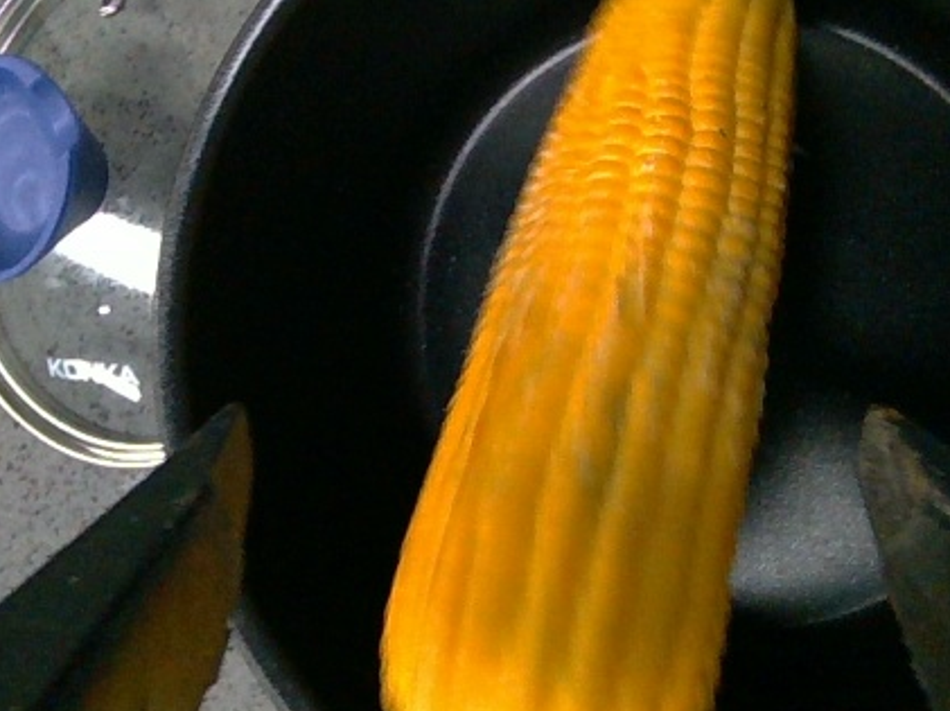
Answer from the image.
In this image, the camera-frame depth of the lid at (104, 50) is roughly 289 mm.
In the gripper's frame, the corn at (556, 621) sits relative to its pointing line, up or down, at 47 mm down.
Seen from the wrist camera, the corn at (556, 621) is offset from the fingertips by 6 mm right.
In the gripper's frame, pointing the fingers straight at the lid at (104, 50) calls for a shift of 124 mm left and 26 mm down.
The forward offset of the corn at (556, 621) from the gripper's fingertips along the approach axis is 10 mm.
